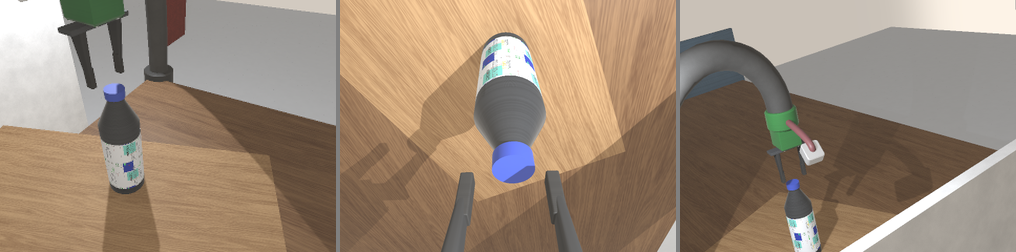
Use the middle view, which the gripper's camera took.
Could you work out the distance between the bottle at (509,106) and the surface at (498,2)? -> about 15.8 centimetres
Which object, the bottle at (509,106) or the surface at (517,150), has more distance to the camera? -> the bottle at (509,106)
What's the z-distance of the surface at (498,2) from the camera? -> about 27.1 centimetres
